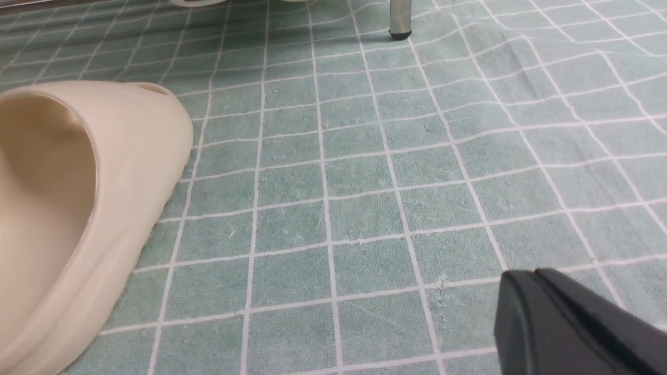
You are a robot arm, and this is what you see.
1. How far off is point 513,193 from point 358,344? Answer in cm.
Roughly 14.2cm in a straight line.
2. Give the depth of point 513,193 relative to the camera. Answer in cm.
30.4cm or so.
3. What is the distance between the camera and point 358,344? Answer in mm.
Somewhere near 241mm.
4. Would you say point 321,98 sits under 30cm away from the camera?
No.
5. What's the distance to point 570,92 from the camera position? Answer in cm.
Maybe 37.0cm.
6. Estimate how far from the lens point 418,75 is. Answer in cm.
41.3cm, roughly.
